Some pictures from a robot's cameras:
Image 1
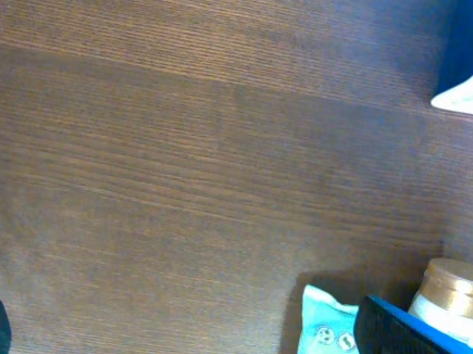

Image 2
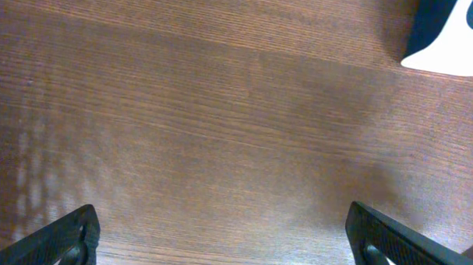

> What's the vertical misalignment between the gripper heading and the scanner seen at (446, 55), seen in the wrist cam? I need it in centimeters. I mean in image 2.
3.3 up
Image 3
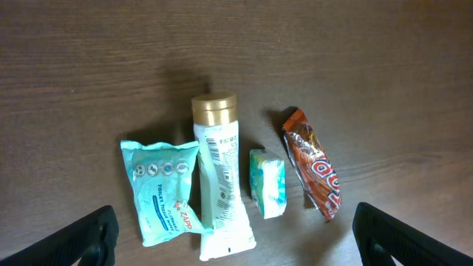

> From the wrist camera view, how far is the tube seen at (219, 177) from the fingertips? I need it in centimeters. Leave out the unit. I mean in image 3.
17.0
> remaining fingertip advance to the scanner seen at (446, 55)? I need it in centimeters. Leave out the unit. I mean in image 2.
16.5
